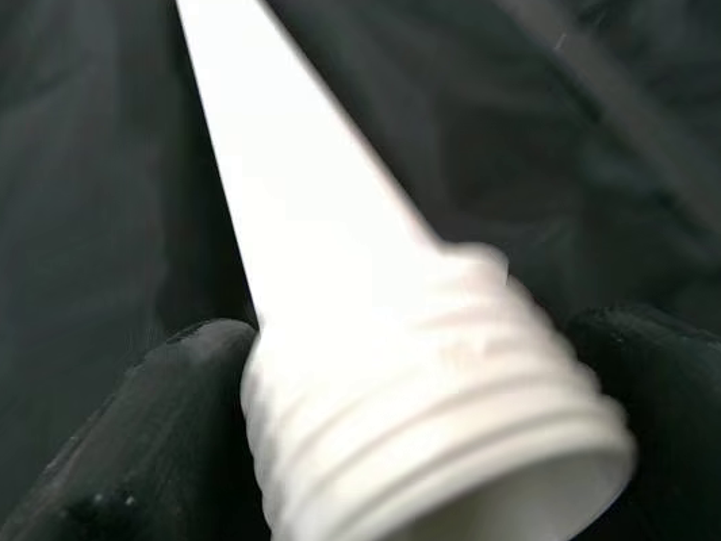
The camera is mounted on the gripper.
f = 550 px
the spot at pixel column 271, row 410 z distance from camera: 7 centimetres
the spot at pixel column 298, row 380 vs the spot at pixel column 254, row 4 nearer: The spot at pixel column 298, row 380
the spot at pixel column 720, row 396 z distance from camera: 6 centimetres
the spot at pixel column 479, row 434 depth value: 6 centimetres
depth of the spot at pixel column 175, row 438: 6 centimetres
